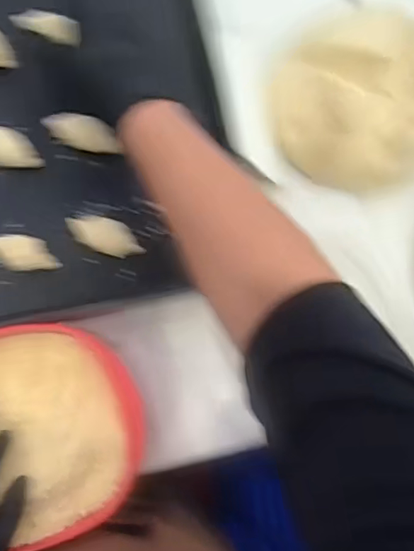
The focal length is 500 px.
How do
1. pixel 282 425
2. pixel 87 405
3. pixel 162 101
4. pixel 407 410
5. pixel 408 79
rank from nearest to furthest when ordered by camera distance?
pixel 407 410 < pixel 282 425 < pixel 162 101 < pixel 87 405 < pixel 408 79

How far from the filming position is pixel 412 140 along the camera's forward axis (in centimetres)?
65.5

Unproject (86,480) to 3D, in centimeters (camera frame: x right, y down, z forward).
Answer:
(-12.2, 20.7, 47.1)

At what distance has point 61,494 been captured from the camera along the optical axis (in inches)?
18.14

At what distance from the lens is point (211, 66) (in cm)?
57.4

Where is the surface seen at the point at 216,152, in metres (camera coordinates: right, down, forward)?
(0.004, -0.098, 0.420)

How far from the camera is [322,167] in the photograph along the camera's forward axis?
65.3 centimetres

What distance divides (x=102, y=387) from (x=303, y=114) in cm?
39.4

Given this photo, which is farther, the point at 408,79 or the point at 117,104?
the point at 408,79

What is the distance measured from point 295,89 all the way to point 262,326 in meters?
0.350

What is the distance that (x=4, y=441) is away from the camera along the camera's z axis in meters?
0.445

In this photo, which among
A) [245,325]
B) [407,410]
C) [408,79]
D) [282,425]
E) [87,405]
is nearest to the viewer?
[407,410]

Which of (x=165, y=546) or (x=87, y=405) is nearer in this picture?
(x=165, y=546)

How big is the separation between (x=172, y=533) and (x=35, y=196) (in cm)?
38.1

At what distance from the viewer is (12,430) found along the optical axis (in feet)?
1.486

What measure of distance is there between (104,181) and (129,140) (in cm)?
11.0

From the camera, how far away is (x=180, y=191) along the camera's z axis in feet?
1.368

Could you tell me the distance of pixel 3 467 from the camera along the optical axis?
437mm

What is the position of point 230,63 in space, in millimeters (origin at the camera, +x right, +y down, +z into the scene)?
(20, -236, 591)

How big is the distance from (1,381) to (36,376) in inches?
1.39

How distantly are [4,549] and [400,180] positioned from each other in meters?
0.602

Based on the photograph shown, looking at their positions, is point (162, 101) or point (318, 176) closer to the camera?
point (162, 101)

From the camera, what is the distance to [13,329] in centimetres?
47.3
